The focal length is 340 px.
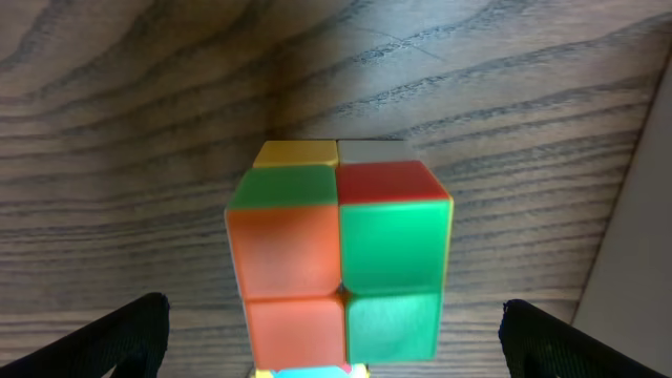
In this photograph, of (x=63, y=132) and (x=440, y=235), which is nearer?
(x=440, y=235)

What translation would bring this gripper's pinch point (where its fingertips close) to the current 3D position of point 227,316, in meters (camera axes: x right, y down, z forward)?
(-0.046, 0.021, 0.052)

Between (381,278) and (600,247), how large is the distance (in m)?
0.115

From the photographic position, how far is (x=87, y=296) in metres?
0.141

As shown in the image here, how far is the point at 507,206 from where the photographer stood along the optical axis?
0.427ft

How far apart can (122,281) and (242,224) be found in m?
0.099

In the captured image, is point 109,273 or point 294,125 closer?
point 294,125

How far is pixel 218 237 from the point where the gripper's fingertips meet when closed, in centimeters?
5.9

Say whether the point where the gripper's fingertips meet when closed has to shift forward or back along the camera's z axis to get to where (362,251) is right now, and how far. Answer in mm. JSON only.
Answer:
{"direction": "back", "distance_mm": 19}

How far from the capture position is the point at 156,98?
0.110 metres

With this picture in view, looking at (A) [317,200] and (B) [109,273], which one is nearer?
(A) [317,200]

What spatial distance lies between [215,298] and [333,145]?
8.5cm

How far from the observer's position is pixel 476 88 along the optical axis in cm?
11.2

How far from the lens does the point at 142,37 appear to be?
10.2 cm

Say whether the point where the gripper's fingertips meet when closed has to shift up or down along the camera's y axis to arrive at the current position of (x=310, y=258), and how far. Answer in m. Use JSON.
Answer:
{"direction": "up", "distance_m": 0.018}

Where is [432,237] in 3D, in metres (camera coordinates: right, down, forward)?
(0.021, 0.010, 0.076)

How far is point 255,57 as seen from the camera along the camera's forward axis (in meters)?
0.106

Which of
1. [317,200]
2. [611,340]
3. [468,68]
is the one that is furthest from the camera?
[611,340]

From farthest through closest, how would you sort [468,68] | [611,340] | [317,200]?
1. [611,340]
2. [468,68]
3. [317,200]

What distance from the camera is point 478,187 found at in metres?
0.127

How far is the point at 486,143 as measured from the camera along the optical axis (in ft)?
0.393

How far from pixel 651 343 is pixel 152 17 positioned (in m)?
0.195

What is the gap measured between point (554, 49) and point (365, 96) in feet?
0.203

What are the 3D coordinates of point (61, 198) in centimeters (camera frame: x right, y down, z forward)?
(-10.0, 0.3, 12.2)

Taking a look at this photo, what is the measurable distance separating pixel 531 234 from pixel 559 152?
0.034 m

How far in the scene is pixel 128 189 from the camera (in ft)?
0.401

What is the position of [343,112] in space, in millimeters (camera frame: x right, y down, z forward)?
(2, -26, 114)
